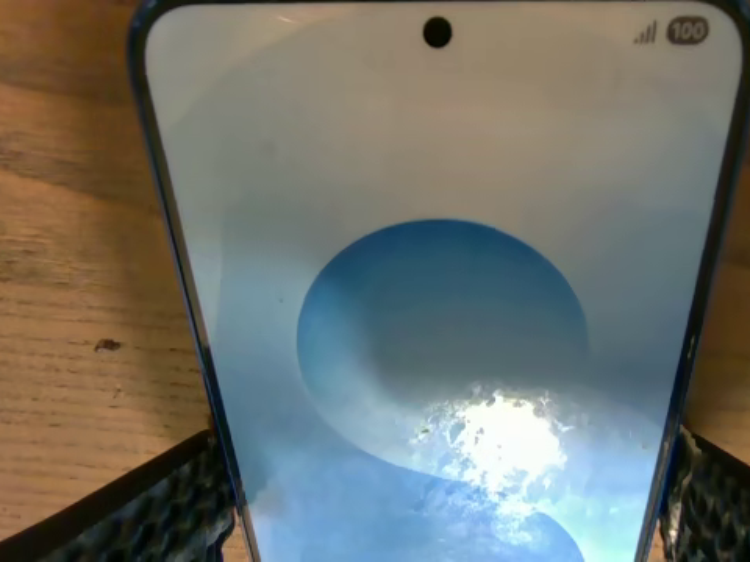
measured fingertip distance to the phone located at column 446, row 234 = 1.9 in.
